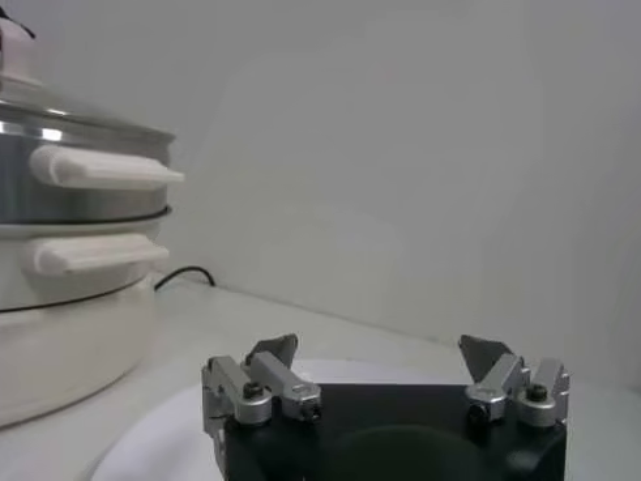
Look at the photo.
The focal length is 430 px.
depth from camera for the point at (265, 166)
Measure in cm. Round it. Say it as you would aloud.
Sixty-four centimetres.
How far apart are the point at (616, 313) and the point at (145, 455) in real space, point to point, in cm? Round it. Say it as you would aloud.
Fifty-one centimetres.
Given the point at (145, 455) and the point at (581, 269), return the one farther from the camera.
The point at (581, 269).
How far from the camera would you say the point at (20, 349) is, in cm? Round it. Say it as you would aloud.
Thirty centimetres.
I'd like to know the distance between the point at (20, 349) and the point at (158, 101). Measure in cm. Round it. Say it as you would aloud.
Fifty centimetres.
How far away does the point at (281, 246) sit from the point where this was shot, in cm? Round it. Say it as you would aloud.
Sixty-four centimetres.
